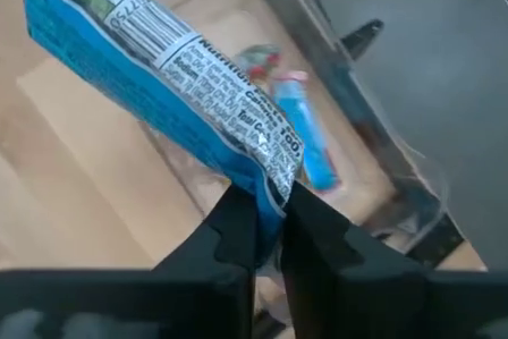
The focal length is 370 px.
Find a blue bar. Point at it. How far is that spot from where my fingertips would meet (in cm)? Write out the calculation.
Where the fingertips would meet: pixel (257, 195), depth ≈ 10.9 cm
Blue bar: pixel (161, 74), depth ≈ 9.1 cm
Ahead = object depth − fingertip depth = 9.1 − 10.9 = -1.8 cm
Right of the fingertips ≈ -2.5 cm
Down from the fingertips ≈ -3.3 cm
Distance = √(ahead² + right² + down²) = √((-1.8)² + (-2.5)² + (-3.3)²) = 4.5 cm
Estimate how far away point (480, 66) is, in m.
1.422
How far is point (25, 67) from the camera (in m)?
0.333
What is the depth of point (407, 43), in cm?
136.2
